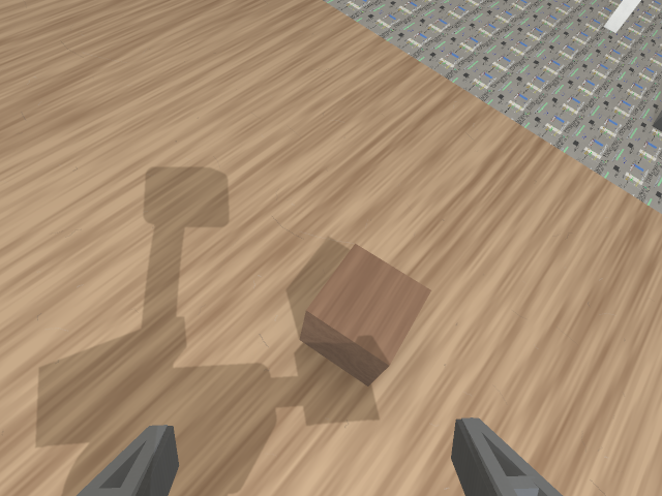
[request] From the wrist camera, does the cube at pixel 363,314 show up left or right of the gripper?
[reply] right
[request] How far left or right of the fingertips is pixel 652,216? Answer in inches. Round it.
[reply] 10 inches to the right
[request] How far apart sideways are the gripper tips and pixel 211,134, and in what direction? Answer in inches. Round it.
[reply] 3 inches to the left
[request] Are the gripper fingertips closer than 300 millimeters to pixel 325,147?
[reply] yes
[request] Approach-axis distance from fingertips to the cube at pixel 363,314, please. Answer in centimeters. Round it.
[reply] 8 centimeters
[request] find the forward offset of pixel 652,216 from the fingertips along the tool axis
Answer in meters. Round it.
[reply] 0.21 meters
